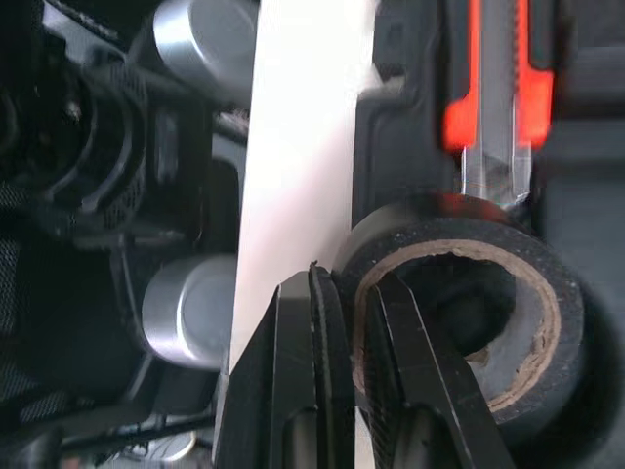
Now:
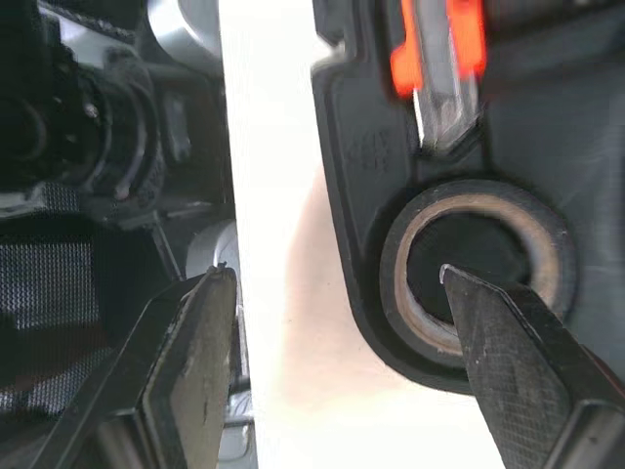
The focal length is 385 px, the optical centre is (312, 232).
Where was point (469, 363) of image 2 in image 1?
on the gripper
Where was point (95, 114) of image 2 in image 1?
[78, 116]
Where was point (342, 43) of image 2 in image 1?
[398, 79]
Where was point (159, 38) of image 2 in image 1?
[161, 49]
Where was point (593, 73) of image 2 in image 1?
out of view
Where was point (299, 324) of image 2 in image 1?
hidden
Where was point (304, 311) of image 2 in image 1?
hidden
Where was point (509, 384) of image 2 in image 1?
on the gripper
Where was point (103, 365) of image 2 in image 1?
on the gripper
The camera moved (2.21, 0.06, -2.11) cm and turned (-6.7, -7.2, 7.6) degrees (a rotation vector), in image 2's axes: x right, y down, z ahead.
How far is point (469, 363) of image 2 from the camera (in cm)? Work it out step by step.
In image 1: it moves with the camera, so can't triangulate
Estimated depth ≈ 8.9 cm
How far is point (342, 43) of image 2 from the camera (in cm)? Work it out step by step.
In image 1: (398, 79)
Lens distortion: small
Without the rotation = (398, 79) rotated by (6.7, 7.2, -7.6) degrees = (431, 3)
Shift in x = 431 - 342 = 89 px
Pixels from centre = 431 - 312 = 119 px
Depth = (focal length * move right - pixels from centre * move ahead) / shift = (385 * 2.21 - 119 * (-2.11)) / 89 = (850.85 - (-251.09)) / 89 = 1101.94 / 89 = 12.4 cm
